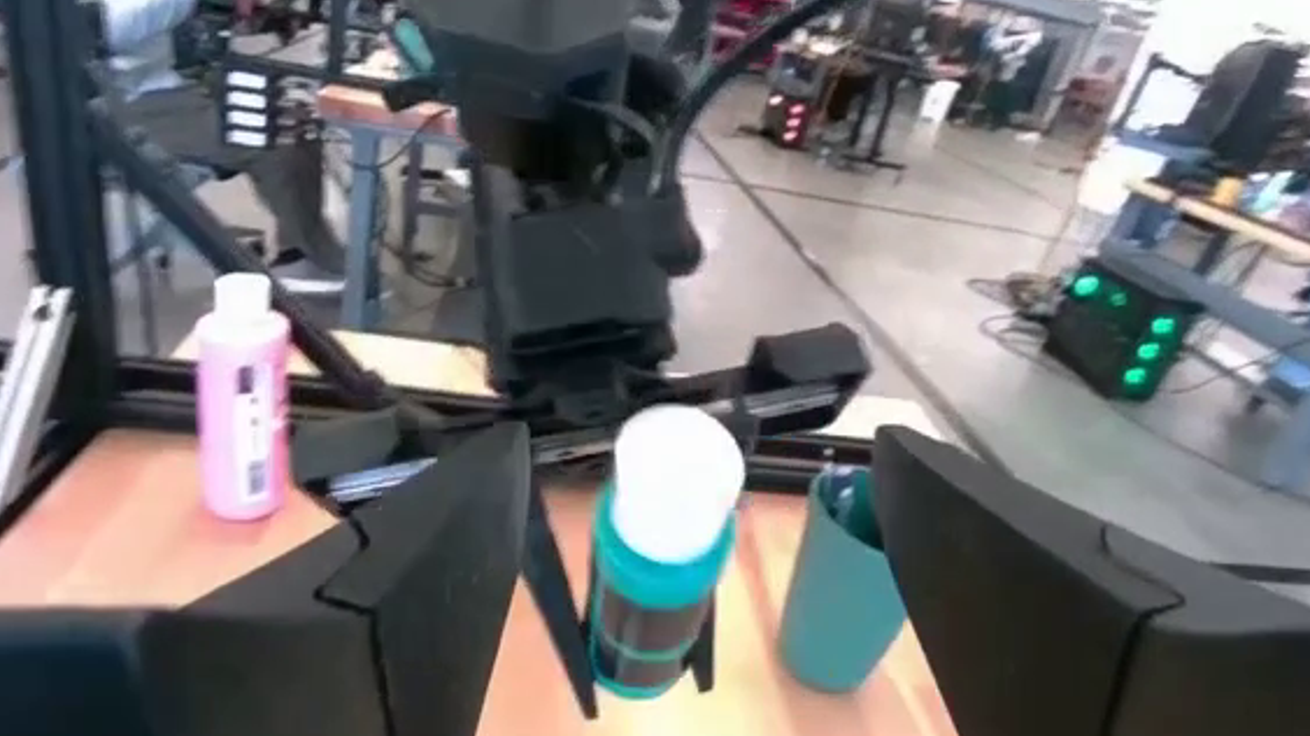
As far as I can tell, the teal cup seen at (845, 611) is 43.6 cm from the camera.
The lilac bottle seen at (240, 331) has a depth from the camera of 44.6 cm.
In camera coordinates, the white cap seen at (680, 462) has a depth of 16.0 cm.
Side to side, the width of the white cap seen at (680, 462) is about 2.7 cm.
